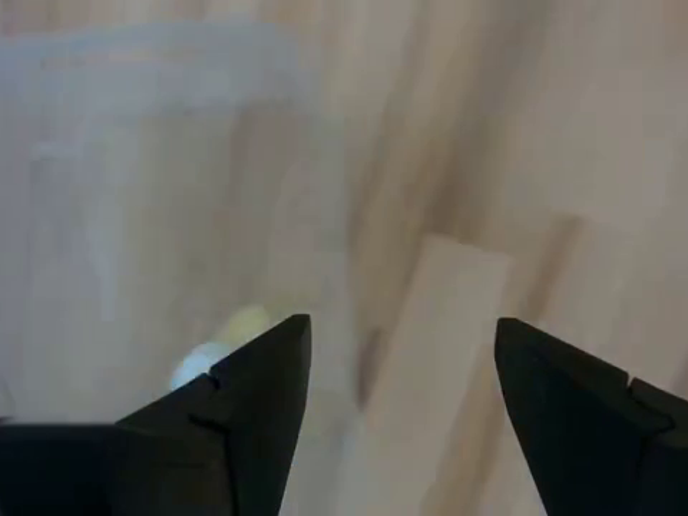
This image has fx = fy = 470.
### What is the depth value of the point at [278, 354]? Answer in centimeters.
8.3

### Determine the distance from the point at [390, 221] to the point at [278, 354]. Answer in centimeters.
12.5

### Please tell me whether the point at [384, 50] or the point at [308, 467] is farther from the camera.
point at [308, 467]

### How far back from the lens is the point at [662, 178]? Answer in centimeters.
18.4

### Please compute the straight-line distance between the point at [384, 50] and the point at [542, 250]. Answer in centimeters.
10.6

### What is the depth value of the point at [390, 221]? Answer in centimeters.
20.0

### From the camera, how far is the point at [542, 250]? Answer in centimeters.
19.6

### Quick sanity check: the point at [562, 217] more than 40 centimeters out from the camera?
No.

